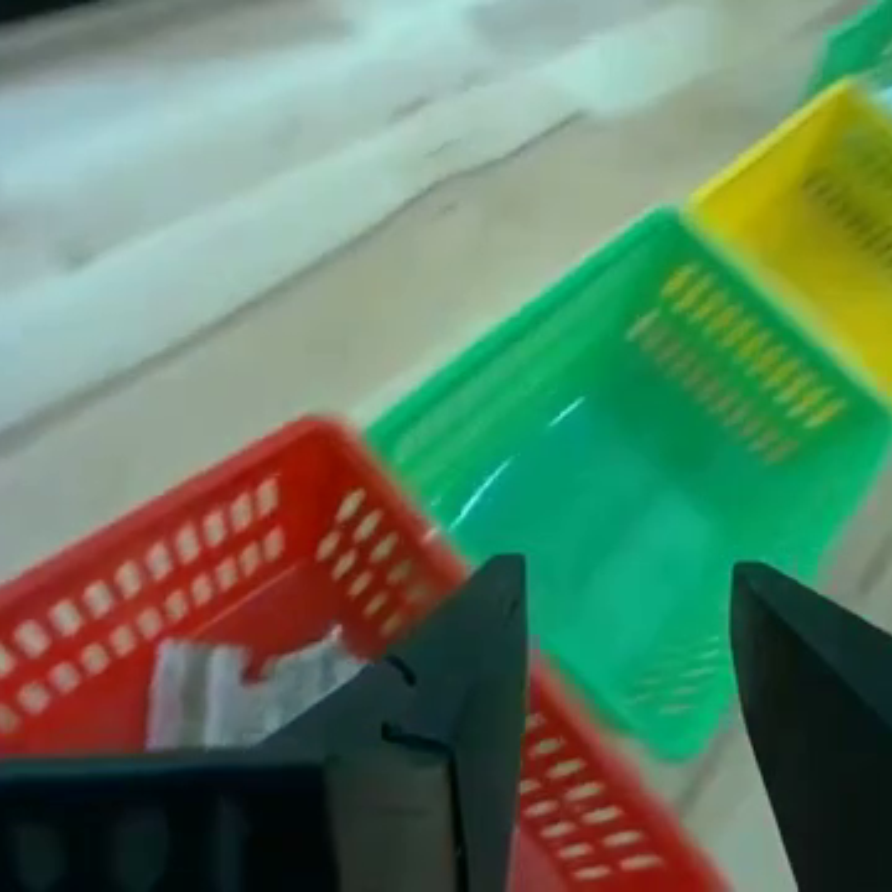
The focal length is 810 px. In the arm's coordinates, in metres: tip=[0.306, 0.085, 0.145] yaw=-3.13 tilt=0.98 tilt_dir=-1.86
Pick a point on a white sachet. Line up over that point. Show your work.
White sachet: at (239, 687)
Spot straight below the gripper: (401, 780)
Offset right in the image ≈ -0.047 m
Offset up in the image ≈ 0.017 m
Image right, in the arm's axes = (cos(yaw), sin(yaw)) = (cos(-3.13), sin(-3.13)) = (-1.000, -0.012)
Image up, in the arm's axes = (-sin(yaw), cos(yaw)) = (0.012, -1.000)
Move = offset right × image right + offset up × image up = -0.047 × (-1.000, -0.012) + 0.017 × (0.012, -1.000) = (0.047, -0.016) m
New position = tip + move = (0.306, 0.085) + (0.047, -0.016) = (0.353, 0.069) m
Distance to move = √(0.047² + (-0.016)²) = 0.050 m
Lined up before moving (within 0.02 m)? 0.050 ≥ 0.02, so no
